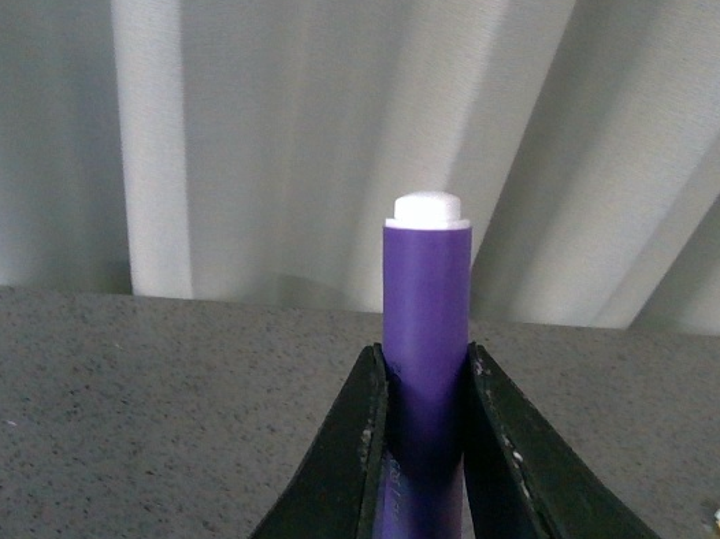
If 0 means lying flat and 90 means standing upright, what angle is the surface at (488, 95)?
approximately 86°

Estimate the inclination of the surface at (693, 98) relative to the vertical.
approximately 5°

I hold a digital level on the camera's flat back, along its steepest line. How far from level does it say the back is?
approximately 53°

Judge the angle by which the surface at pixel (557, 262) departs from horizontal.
approximately 85°

